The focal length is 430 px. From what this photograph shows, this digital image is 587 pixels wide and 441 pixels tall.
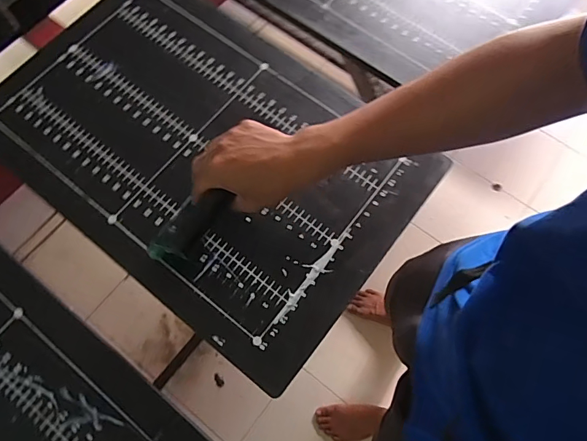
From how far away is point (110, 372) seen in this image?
49.5 centimetres

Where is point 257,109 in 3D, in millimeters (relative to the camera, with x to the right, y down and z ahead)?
(-54, -162, 635)

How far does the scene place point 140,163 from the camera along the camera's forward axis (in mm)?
599

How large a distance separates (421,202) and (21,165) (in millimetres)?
563

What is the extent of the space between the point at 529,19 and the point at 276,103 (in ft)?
1.48

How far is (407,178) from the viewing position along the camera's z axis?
2.012ft

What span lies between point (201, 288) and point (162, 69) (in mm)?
348

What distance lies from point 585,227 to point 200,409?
1250 millimetres

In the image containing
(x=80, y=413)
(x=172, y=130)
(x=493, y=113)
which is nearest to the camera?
(x=493, y=113)

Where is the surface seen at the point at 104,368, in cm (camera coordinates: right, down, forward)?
(-22.4, 17.6, 49.5)

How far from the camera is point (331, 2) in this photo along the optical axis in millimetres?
721

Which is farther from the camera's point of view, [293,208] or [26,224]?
[26,224]

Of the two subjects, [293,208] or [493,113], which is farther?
[293,208]

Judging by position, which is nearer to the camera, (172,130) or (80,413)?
(80,413)

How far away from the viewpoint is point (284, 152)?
417 millimetres

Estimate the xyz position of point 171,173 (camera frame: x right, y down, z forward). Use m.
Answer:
(-0.172, -0.066, 0.596)

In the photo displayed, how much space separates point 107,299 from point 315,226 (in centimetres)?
106.4

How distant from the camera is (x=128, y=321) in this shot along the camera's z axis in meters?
1.38

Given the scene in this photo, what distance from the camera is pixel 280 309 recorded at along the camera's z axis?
530mm

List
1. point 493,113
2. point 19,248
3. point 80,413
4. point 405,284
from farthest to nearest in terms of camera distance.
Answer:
point 19,248 > point 405,284 > point 80,413 > point 493,113

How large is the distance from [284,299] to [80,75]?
1.514 ft

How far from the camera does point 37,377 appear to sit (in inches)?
19.27

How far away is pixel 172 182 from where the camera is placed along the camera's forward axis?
23.20 inches
